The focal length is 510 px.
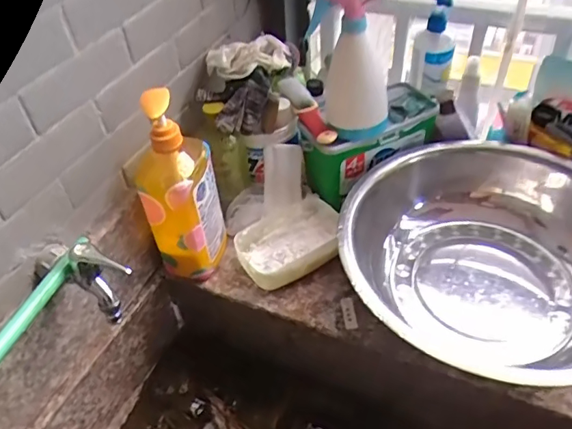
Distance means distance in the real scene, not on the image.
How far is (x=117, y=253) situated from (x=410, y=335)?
0.356 metres

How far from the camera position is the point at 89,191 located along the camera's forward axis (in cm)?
57.8

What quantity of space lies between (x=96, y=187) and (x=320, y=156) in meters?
0.292

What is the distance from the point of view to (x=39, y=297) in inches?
18.75

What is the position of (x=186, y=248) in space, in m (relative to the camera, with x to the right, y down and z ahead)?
(-0.126, 0.043, 0.647)

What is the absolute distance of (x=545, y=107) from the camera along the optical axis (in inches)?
29.43

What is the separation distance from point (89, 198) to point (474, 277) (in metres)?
0.487

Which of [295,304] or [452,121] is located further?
[452,121]

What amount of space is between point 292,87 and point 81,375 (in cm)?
47.6

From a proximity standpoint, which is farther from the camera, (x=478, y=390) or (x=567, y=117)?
(x=567, y=117)

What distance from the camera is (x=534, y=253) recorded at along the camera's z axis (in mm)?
689

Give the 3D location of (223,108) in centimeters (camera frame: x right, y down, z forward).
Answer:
(-8.2, -13.9, 66.9)

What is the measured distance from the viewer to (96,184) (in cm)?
58.6

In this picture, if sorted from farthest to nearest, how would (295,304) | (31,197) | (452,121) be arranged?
(452,121) → (295,304) → (31,197)

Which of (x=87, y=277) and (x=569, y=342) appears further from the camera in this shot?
(x=569, y=342)

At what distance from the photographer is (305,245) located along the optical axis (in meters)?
0.716

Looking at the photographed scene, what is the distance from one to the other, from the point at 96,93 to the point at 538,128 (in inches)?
22.74

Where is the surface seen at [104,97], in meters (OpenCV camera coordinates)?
(-0.199, -0.129, 0.561)

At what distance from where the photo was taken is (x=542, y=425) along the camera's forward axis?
566mm

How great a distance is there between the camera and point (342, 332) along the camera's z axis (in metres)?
0.624

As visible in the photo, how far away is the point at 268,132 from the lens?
0.718m

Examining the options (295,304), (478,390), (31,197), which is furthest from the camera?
(295,304)

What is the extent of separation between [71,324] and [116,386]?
164mm
